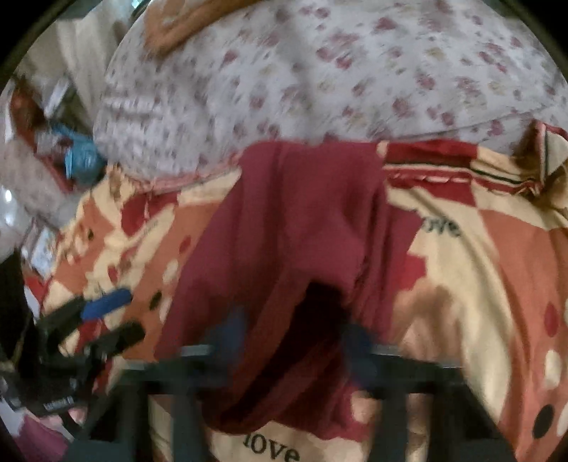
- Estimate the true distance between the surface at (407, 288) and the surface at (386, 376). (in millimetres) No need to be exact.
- 122 mm
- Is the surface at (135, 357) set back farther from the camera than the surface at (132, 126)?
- no
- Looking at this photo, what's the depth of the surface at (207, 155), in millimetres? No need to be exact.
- 380 mm
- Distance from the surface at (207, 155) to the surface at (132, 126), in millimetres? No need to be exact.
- 341 mm
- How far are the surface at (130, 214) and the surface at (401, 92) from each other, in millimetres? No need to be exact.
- 623 mm
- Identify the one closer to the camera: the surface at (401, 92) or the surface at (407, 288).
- the surface at (407, 288)
